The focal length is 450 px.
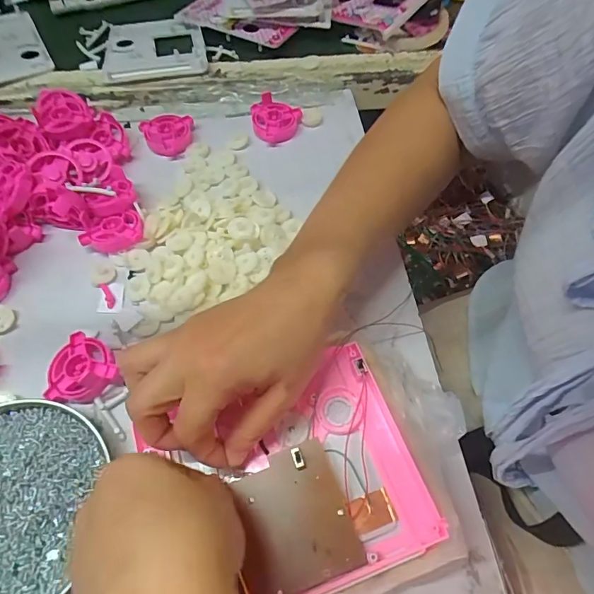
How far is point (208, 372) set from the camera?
0.238 meters

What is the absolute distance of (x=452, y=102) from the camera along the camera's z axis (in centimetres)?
32.9

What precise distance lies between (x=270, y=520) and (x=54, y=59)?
1.829ft

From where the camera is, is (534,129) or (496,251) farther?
(496,251)

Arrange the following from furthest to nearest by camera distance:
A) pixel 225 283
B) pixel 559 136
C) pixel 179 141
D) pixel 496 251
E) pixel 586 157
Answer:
pixel 496 251 > pixel 179 141 > pixel 225 283 > pixel 559 136 > pixel 586 157

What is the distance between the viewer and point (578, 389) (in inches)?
9.74

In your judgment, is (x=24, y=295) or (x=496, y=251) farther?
(x=496, y=251)

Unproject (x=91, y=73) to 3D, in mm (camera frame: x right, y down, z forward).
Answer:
(-234, -255, 507)

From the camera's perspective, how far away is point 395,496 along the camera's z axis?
27.9 centimetres

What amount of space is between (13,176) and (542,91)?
0.413 metres

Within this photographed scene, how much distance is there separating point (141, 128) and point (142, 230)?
141 millimetres

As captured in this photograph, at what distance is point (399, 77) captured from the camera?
53.2 centimetres

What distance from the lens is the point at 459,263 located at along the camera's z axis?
0.809 metres

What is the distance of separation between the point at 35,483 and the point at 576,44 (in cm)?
42.0

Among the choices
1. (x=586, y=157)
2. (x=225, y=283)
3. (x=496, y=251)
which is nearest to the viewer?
(x=586, y=157)

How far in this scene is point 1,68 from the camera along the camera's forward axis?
0.510m

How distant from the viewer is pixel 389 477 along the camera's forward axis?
28.4cm

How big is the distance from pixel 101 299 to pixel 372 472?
26.1 centimetres

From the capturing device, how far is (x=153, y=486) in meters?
0.196

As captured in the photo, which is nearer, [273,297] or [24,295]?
[273,297]

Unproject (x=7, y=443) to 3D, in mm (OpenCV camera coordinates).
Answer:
(-198, 101, 305)

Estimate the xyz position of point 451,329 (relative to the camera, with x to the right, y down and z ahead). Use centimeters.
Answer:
(15.7, 3.3, 45.2)

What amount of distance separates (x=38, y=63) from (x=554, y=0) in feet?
1.718
